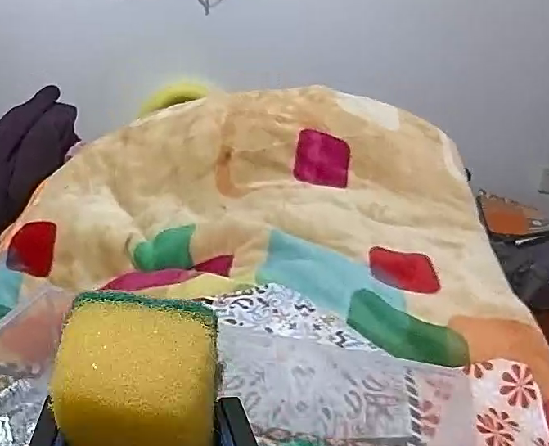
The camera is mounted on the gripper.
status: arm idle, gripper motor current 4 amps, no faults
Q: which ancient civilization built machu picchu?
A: machu picchu was built by the inca.
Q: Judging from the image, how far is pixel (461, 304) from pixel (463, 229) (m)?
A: 0.226
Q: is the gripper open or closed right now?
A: closed around a sponge
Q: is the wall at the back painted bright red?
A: no, the wall at the back is a plain pale grey.
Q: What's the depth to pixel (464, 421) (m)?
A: 0.211
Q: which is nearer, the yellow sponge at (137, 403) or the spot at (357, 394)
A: yellow sponge
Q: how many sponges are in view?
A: there is one sponge in view.
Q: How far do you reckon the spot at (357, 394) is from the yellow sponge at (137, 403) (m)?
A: 0.267
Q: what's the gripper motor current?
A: the gripper motor current is 4 amps.
